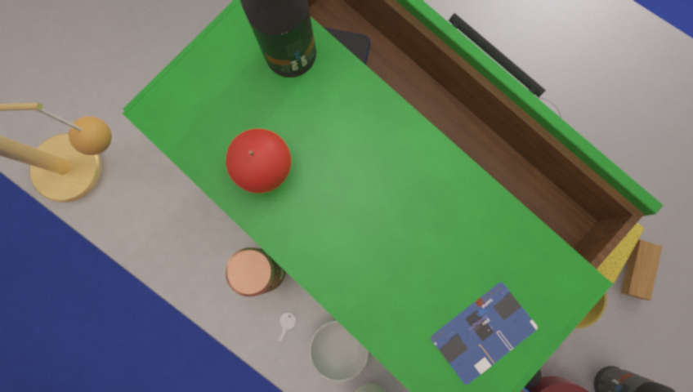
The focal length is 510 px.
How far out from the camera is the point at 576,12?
84.6 centimetres

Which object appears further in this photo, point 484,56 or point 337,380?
point 337,380

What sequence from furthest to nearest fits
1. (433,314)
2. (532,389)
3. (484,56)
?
(532,389) → (484,56) → (433,314)

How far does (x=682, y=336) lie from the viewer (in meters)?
0.77

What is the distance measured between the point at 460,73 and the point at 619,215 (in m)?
0.22

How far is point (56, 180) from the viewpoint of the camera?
0.81 m

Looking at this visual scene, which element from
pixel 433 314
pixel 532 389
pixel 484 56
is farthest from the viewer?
pixel 532 389

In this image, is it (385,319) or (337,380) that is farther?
(337,380)

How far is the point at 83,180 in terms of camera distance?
80.8 centimetres

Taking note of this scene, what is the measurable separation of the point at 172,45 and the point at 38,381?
140.4 cm

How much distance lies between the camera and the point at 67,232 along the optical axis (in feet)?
5.73

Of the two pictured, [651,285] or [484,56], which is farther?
[651,285]

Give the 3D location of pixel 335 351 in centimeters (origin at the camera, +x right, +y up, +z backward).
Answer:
(-1.7, -23.8, -77.5)

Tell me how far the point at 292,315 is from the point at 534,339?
16.22 inches

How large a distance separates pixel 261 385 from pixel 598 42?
1.40m

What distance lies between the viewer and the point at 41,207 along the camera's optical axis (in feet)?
5.77

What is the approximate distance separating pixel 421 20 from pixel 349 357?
0.50m

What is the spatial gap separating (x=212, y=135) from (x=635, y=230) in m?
0.63

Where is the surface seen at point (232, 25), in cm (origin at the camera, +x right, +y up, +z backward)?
(-11.6, 17.3, -51.5)

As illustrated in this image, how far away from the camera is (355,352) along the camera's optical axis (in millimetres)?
774

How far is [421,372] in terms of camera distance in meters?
0.47

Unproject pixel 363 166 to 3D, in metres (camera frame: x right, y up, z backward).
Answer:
(0.016, 0.029, -0.492)

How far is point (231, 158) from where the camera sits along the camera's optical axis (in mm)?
446
